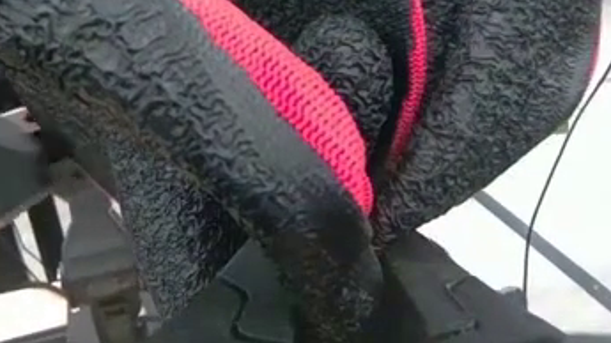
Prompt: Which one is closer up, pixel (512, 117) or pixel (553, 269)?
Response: Pixel (512, 117)

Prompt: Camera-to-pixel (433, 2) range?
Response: About 98 millimetres

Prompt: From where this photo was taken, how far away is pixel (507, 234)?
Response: About 2275 millimetres

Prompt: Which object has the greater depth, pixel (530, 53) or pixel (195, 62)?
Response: Pixel (530, 53)

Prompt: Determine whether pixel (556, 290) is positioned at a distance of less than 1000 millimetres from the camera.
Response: Nope

